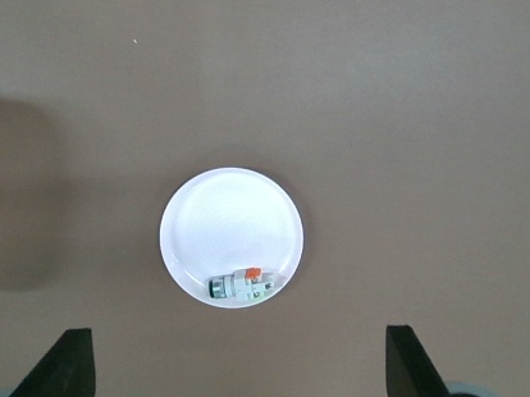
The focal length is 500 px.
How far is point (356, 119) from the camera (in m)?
0.633
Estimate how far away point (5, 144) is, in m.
0.646
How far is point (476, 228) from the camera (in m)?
0.644
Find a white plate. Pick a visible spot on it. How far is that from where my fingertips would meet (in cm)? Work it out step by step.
Where the fingertips would meet: at (240, 336), depth ≈ 16.4 cm
White plate: at (228, 220), depth ≈ 64.1 cm
Ahead = object depth - fingertip depth = 64.1 - 16.4 = 47.7 cm
Right of the fingertips ≈ -4.7 cm
Down from the fingertips ≈ 2.4 cm
Straight-line distance = √(ahead² + right² + down²) = √(47.7² + (-4.7)² + 2.4²) = 48.0 cm
